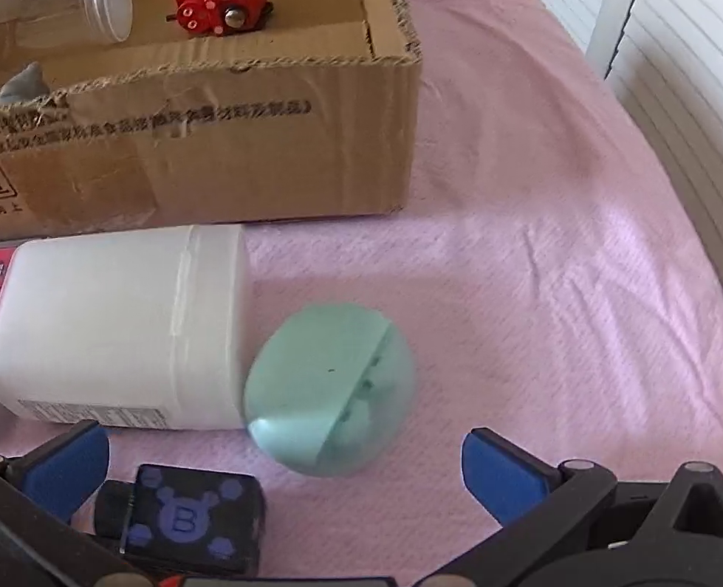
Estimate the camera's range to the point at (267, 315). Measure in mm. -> It's 198 millimetres away.
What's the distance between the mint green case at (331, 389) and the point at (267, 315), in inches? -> Looks like 1.9 inches.
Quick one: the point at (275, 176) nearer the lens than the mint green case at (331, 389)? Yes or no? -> no
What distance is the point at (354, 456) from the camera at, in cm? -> The depth is 15.9 centimetres.
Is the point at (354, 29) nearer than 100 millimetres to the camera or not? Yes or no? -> no
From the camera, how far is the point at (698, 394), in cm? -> Roughly 18.2 centimetres.
